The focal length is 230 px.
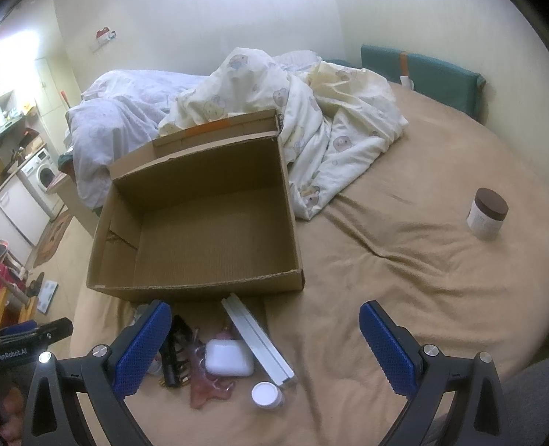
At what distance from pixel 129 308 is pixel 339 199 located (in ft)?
1.279

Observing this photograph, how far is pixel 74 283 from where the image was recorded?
96.2 cm

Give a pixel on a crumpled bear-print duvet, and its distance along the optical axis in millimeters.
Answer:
(327, 131), 456 millimeters

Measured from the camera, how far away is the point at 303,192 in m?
0.388

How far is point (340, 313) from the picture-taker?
0.242 metres

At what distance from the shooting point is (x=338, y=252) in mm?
306

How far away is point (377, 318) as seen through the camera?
0.084 m

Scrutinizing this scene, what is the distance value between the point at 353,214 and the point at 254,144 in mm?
184

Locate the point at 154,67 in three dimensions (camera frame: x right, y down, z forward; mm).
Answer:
(-827, -1129, 1158)

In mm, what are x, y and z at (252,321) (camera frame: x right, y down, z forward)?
(-23, 104, 222)

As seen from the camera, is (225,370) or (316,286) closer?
(225,370)

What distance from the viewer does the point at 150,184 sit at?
32.4 cm

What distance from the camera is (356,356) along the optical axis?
0.202m

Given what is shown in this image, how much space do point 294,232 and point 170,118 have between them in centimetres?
48.1

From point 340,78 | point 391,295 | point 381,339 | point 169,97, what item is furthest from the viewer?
point 169,97

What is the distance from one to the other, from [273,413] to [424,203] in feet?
1.253

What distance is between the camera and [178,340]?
0.768 ft

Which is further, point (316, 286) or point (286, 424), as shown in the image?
point (316, 286)

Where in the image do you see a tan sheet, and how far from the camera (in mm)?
[397,278], 255 mm
